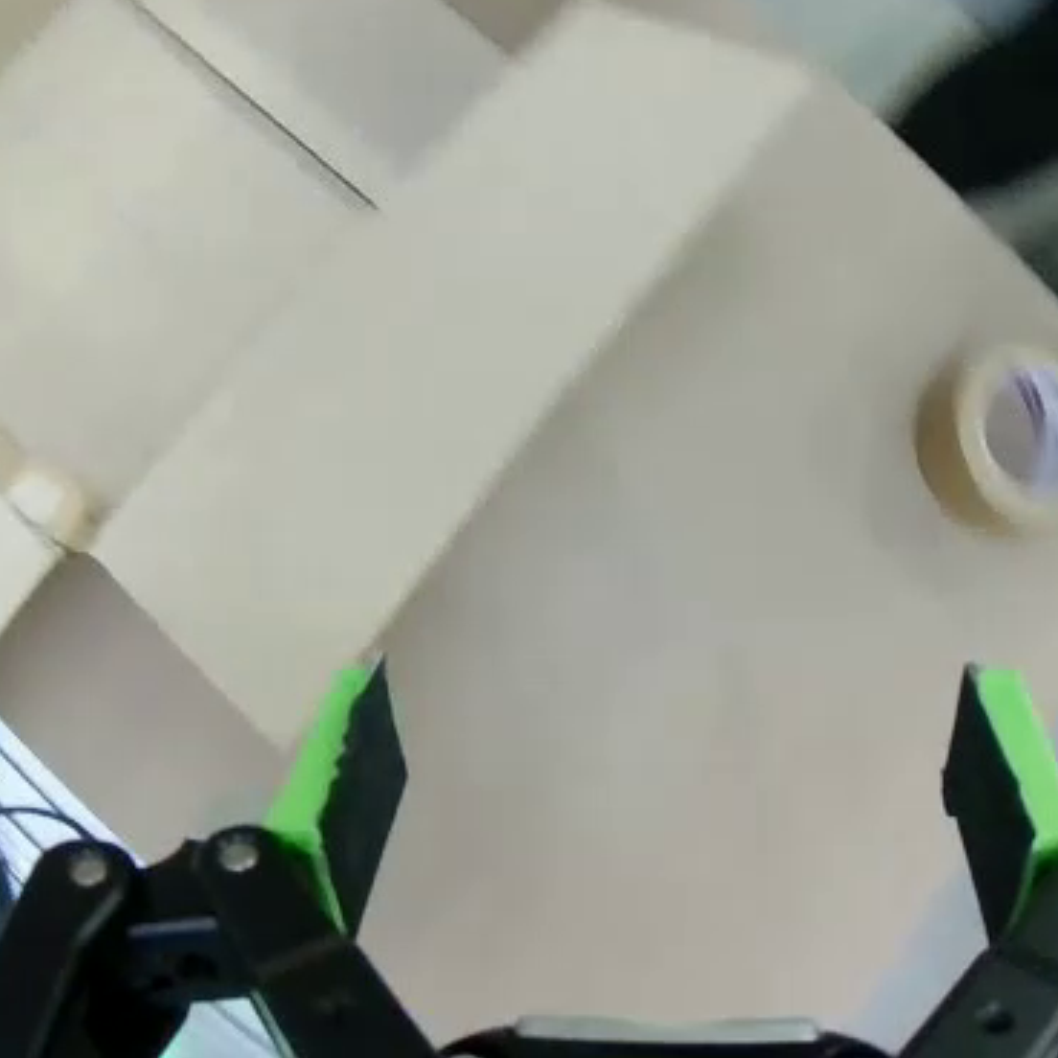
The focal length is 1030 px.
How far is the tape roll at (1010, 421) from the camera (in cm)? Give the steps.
Actual span ≈ 10.5 cm
Edges: (1009, 349), (1009, 533)
Apparent span = 533 − 349 = 184 px
Distance = focal length × actual span / apparent span = 1030 × 10.5 / 184 = 58.8 cm
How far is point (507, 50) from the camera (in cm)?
56.5
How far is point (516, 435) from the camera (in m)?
0.362
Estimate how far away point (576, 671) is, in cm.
51.4
